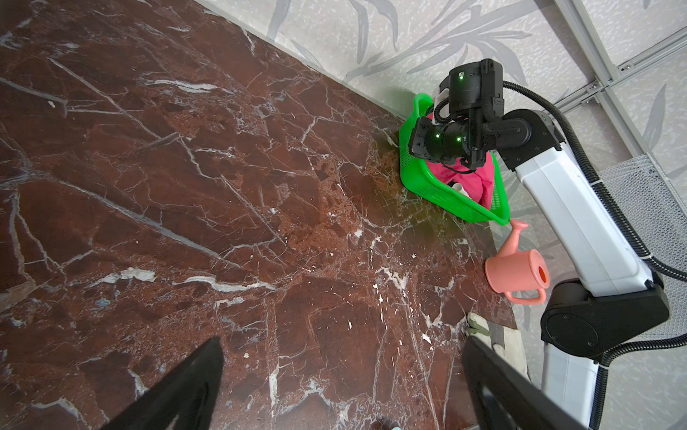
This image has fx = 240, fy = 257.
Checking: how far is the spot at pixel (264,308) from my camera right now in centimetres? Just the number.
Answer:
33.9
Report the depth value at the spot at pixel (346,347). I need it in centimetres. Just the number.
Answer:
38.7
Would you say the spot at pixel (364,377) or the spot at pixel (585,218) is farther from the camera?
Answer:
spot at pixel (364,377)
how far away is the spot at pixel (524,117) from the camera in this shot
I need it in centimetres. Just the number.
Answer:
31.0
